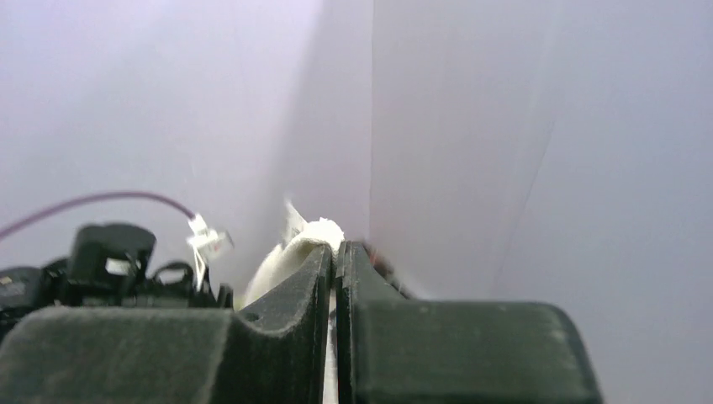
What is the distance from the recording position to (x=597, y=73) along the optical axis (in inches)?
18.69

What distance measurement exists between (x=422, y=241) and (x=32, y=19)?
0.776m

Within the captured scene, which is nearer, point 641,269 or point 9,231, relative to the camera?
point 641,269

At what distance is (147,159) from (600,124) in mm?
712

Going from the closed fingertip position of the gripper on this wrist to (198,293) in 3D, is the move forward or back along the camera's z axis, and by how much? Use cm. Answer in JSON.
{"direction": "forward", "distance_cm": 27.9}

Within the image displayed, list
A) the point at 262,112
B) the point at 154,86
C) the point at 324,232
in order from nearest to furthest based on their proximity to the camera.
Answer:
the point at 324,232
the point at 154,86
the point at 262,112

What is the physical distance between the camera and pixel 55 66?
20.09 inches

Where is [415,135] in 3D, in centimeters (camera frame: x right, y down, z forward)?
(12.7, -15.3, 79.0)

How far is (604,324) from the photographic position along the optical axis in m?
0.549

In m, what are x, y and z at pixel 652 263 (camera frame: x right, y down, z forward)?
(0.388, 0.076, 0.474)

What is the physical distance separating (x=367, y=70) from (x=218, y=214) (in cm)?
45.2

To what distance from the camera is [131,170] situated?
0.628m

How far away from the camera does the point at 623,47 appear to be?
444 mm

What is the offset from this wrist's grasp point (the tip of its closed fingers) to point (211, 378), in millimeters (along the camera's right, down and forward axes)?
(-5, -2, -117)

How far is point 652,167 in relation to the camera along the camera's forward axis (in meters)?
0.450

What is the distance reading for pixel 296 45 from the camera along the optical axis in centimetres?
70.0

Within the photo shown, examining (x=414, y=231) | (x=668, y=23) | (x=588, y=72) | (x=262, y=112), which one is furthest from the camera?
(x=414, y=231)

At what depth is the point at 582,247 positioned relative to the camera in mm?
548

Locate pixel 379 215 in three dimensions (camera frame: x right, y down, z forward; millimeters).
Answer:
(61, 27, 992)

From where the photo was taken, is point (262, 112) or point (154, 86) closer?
point (154, 86)

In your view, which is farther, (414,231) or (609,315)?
(414,231)

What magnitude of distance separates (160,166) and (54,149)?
0.490 ft

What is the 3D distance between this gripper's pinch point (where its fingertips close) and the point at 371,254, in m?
0.897

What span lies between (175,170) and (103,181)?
11.3cm

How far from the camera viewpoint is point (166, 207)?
69.1 cm

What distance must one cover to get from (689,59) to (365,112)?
1.927ft

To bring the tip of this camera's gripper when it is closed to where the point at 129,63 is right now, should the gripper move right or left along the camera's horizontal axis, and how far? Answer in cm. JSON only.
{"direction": "left", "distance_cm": 34.4}
